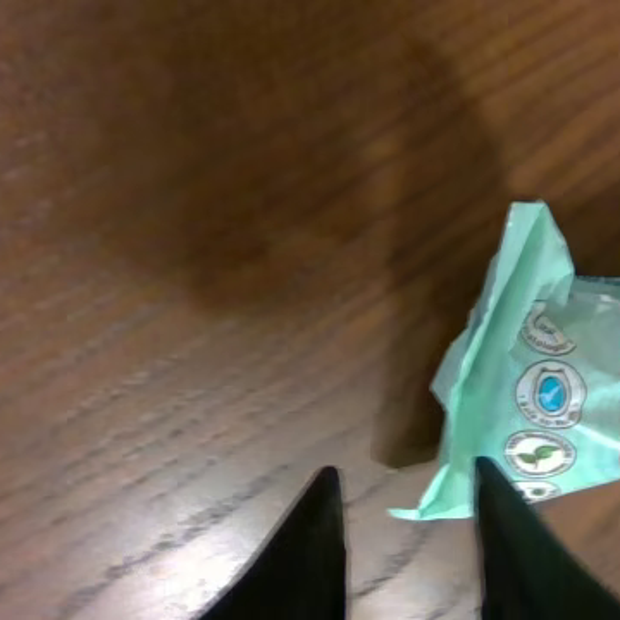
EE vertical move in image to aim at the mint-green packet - Up
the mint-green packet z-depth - 4 inches
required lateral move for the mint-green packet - Right
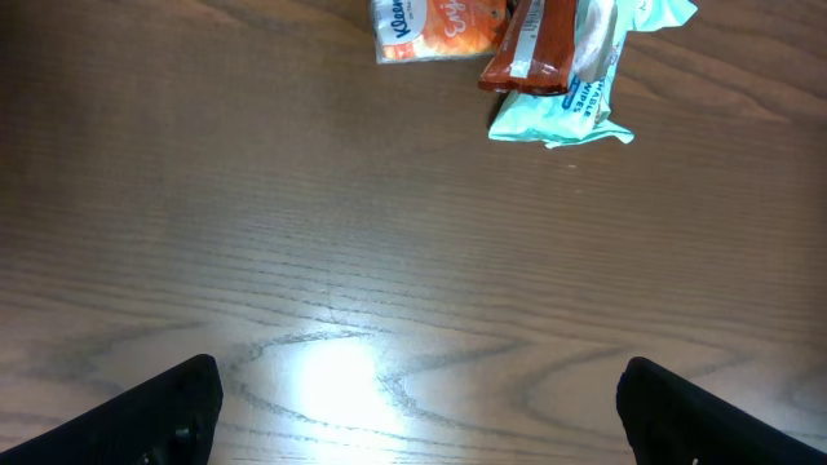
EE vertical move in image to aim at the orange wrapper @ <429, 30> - Up
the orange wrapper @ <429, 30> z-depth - 9 inches
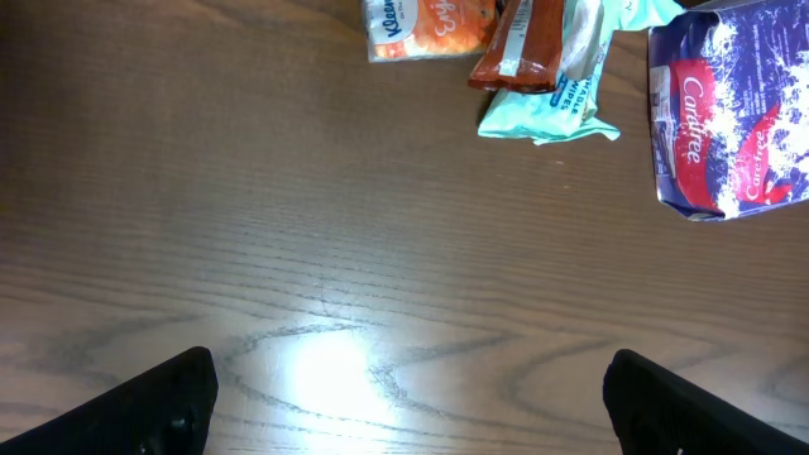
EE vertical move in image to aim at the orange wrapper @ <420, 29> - Up
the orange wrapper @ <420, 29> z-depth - 9 inches
